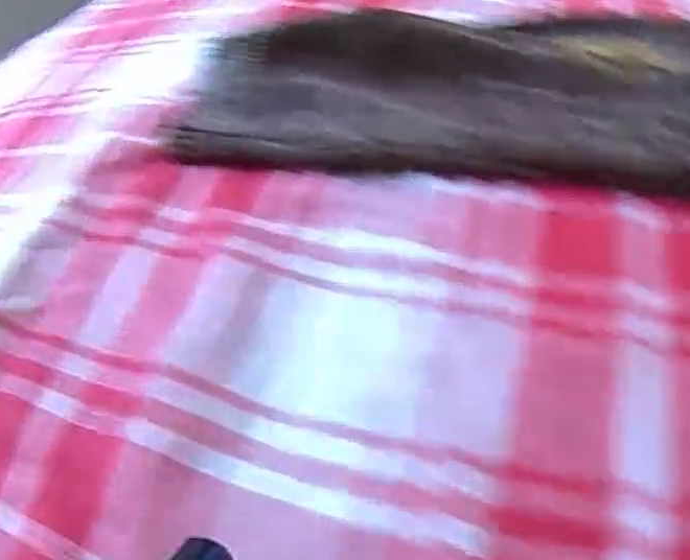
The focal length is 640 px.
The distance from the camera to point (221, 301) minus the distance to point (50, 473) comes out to 3.5 centimeters.
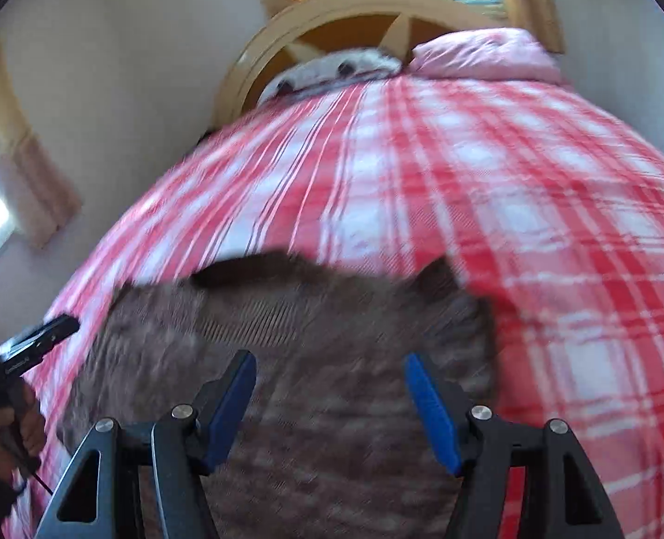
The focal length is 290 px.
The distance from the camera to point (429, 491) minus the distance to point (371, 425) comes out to -3.8 centimeters.
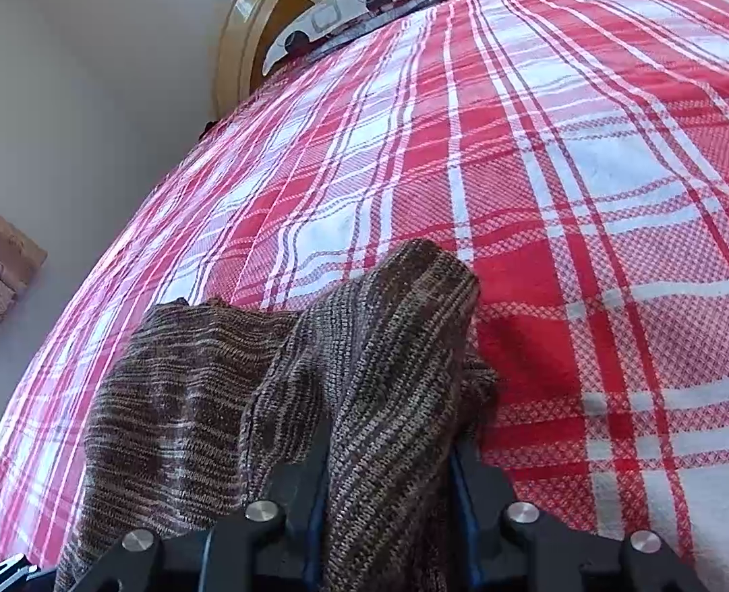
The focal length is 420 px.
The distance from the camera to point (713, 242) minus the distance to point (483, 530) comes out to 4.2 centimeters.
